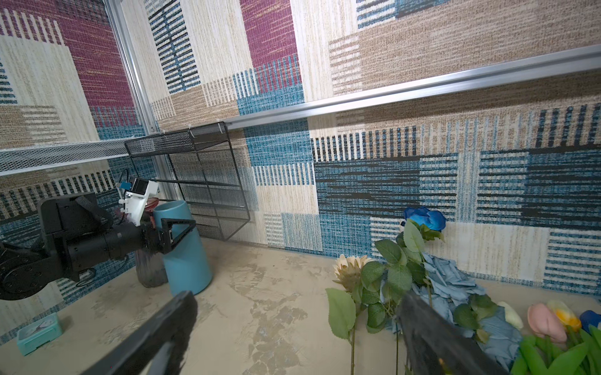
What's the depth of the deep-blue rose at (424,216) in this frame? Answer in centimetres.
Answer: 41.3cm, roughly.
In the left-right direction, how far is the deep-blue rose at (424,216) from the fingers? Answer in centimetres.
Answer: 25.3cm right, roughly.
